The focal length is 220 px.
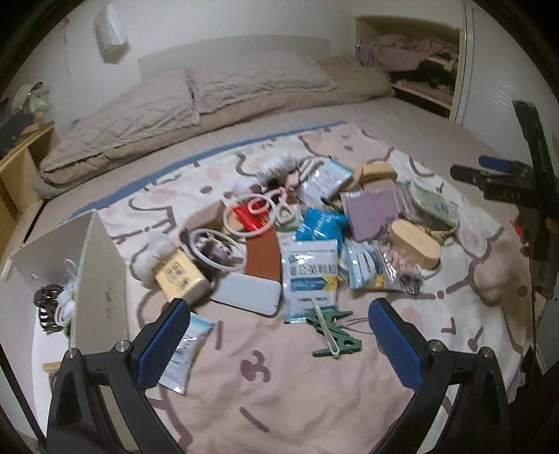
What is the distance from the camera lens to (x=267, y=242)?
286 mm

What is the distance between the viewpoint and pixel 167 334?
7.9 cm

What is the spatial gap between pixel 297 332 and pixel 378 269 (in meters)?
0.121

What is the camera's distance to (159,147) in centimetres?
63.3

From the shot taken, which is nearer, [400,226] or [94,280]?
[94,280]

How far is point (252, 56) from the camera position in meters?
0.738

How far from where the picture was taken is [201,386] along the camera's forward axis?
17.1 centimetres

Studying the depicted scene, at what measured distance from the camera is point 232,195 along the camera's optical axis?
14.87 inches

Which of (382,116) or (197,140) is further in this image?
(382,116)

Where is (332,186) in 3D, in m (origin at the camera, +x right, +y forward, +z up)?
(0.088, 0.332, 0.085)

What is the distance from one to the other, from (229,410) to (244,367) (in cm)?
5.0

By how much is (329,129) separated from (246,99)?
0.408 m

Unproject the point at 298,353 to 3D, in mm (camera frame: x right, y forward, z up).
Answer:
(21, 194, -116)

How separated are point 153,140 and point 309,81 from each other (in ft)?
2.311

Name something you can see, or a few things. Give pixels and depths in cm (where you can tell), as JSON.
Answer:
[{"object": "purple notebook", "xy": [370, 213], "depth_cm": 28.2}, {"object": "green clip", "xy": [333, 331], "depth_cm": 20.1}, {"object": "pink patterned blanket", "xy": [279, 384], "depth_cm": 17.3}, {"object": "white open box", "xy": [70, 272]}, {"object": "white medicine sachet", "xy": [310, 275], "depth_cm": 23.2}, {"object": "grey-white case", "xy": [248, 295], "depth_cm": 23.1}]

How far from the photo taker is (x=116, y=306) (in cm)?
20.5

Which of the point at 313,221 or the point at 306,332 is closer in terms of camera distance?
the point at 306,332

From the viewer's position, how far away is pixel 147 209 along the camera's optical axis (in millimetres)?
376
